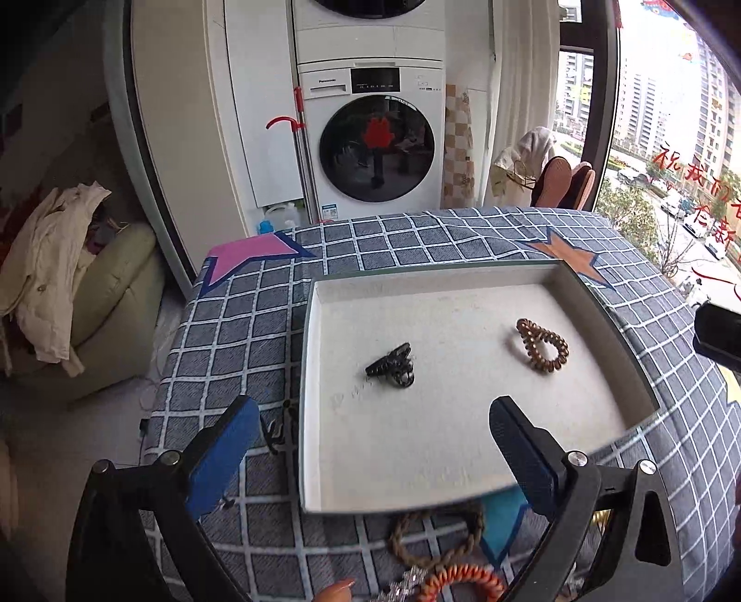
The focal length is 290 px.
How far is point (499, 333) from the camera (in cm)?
25.3
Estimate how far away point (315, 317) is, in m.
0.261
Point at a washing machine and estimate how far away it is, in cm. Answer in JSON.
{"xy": [374, 120], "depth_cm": 94.9}
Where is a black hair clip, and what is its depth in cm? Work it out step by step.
Position in the image: (394, 364)
Edge pixels: (385, 355), (406, 387)
Apparent size = √((406 - 385)² + (387 - 355)²) = 38 px
Real size ≈ 3.0 cm
Distance from the camera = focal length · real size / apparent size = 290 · 3.0 / 38 = 22.9 cm
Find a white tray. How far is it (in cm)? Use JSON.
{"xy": [379, 446], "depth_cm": 18.9}
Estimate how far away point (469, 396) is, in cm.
21.1
